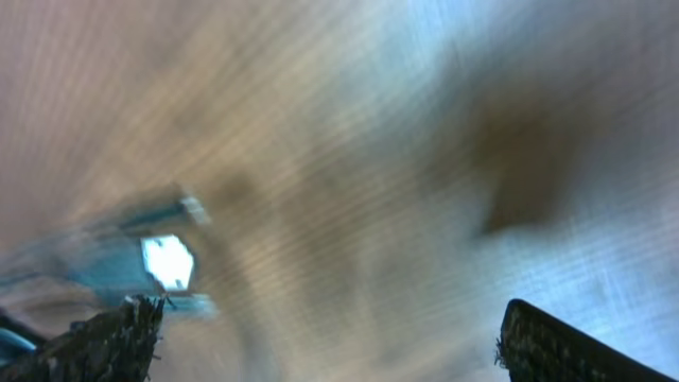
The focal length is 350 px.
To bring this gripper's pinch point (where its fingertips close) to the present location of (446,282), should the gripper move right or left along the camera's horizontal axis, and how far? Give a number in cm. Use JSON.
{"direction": "right", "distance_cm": 4.3}

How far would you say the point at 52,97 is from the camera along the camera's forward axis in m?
0.193

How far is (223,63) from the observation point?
0.144 meters

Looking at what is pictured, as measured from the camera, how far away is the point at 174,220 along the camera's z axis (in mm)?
183

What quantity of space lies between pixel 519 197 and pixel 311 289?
0.096 metres

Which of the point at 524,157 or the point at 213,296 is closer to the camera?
the point at 524,157

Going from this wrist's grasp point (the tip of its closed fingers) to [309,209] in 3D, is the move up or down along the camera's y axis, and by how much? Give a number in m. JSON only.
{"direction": "up", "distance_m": 0.026}

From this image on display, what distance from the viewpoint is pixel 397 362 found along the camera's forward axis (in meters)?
0.153

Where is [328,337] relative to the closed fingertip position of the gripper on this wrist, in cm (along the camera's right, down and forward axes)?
(-0.4, 3.7, 7.0)

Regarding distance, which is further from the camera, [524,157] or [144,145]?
[144,145]

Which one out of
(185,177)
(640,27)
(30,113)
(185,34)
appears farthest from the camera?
(30,113)

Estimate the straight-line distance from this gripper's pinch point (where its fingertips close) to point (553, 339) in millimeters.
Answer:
52

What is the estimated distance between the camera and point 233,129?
152 millimetres

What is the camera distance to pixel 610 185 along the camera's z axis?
0.104 m

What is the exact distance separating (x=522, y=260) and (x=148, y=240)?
7.46 inches

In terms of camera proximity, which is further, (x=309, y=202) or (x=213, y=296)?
(x=213, y=296)

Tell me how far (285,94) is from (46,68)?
0.499 ft

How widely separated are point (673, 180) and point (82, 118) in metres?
0.257

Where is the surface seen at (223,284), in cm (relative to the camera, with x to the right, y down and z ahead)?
(-6.0, 5.1, 18.2)

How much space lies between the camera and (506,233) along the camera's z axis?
120 millimetres

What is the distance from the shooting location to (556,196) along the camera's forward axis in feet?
0.364

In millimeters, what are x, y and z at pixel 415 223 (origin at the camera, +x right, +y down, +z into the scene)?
(30, 13, 132)

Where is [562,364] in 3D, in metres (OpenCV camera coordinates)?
(0.047, 0.036, 0.070)

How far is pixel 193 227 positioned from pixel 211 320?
5.7 cm

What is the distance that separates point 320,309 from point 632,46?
0.147 metres

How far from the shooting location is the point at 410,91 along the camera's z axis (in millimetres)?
119

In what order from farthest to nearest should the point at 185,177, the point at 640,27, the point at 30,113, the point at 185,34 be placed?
the point at 30,113 > the point at 185,177 > the point at 185,34 > the point at 640,27
